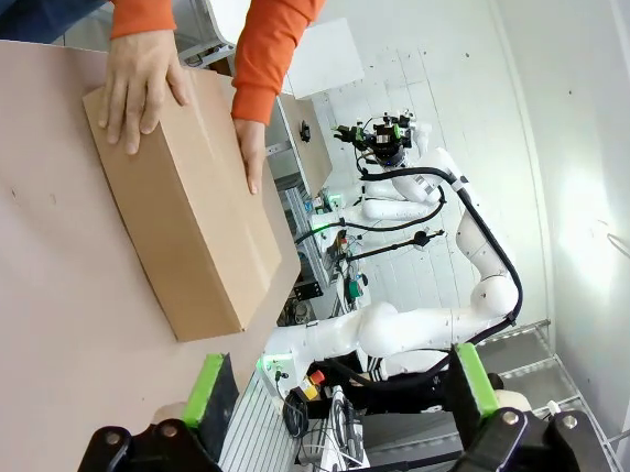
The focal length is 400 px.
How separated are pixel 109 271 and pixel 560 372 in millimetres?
3989

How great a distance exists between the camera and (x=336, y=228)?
213.1 centimetres

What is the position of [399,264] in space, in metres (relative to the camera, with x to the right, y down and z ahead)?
(0.774, 0.263, 3.617)

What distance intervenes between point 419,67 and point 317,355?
2830mm

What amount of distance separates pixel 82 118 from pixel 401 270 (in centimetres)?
343.1

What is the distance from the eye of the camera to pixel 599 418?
102.24 inches

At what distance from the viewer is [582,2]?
5.507ft

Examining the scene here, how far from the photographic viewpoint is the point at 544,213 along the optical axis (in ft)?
10.590

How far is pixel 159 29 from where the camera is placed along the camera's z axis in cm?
38.5

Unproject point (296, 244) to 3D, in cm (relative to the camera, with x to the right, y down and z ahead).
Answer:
(-9.1, 4.4, 200.7)

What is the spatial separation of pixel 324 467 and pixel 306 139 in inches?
68.72

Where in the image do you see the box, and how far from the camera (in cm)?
(197,218), 45.3 cm

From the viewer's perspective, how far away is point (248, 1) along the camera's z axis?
1393 millimetres

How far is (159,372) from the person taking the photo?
455 mm

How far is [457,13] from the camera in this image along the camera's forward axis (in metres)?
2.863

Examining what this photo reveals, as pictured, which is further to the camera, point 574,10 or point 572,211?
point 572,211

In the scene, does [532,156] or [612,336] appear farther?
[532,156]

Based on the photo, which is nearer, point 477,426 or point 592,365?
point 477,426
